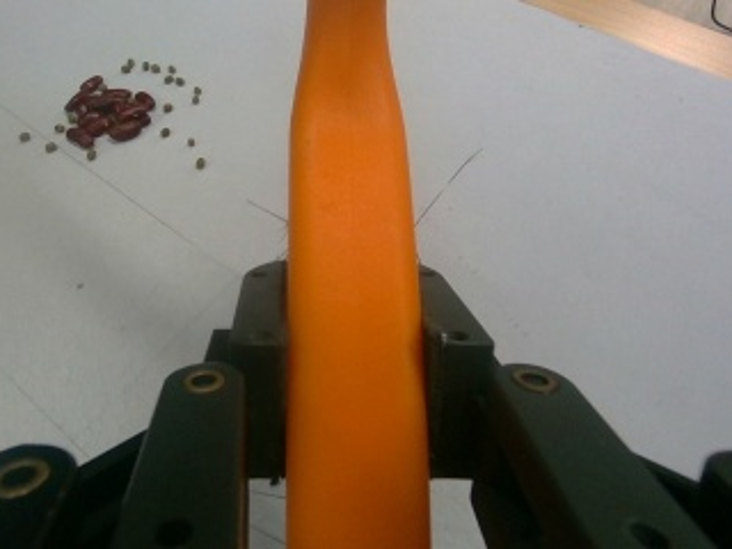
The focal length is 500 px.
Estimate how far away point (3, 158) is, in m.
0.254
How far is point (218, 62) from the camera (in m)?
0.300
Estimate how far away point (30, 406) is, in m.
0.189
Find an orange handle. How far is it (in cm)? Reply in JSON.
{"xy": [357, 465], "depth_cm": 7.6}
